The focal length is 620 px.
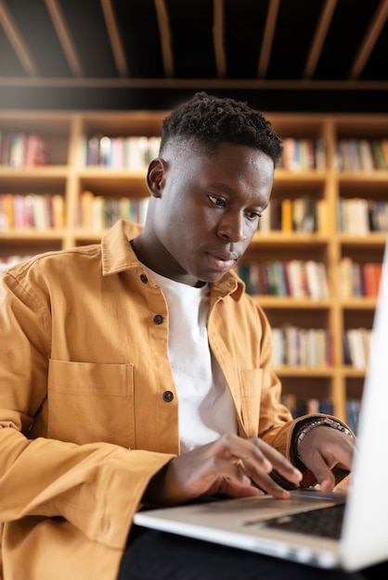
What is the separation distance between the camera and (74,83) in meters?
3.90

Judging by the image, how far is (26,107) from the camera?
393cm

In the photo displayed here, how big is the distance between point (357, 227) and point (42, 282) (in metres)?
2.69

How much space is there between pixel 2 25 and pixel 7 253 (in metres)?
1.28

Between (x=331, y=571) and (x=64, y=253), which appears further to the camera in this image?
(x=64, y=253)

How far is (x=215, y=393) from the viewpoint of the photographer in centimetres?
118

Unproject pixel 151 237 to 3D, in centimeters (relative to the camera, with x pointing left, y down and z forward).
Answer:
(9, -11, 126)

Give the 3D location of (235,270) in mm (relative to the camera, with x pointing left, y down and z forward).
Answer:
(-228, -110, 3402)

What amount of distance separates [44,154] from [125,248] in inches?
109

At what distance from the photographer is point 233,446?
751 mm

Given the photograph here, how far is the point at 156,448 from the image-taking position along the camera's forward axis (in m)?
1.03

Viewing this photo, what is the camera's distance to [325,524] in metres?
0.67

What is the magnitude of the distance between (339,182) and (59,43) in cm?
179

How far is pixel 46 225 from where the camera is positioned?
136 inches

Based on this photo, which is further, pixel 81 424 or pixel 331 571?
pixel 81 424

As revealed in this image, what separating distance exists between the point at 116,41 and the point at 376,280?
1.98m

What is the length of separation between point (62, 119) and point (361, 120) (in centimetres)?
177

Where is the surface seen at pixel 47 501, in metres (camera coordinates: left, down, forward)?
(0.20, 0.29, 0.86)

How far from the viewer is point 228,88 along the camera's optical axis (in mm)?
3891

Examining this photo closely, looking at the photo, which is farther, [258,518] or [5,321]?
[5,321]

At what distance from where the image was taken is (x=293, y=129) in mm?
3713

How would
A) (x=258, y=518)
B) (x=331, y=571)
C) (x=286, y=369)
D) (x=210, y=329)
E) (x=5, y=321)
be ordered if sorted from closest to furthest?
(x=331, y=571) → (x=258, y=518) → (x=5, y=321) → (x=210, y=329) → (x=286, y=369)

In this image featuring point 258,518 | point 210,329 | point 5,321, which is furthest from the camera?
point 210,329
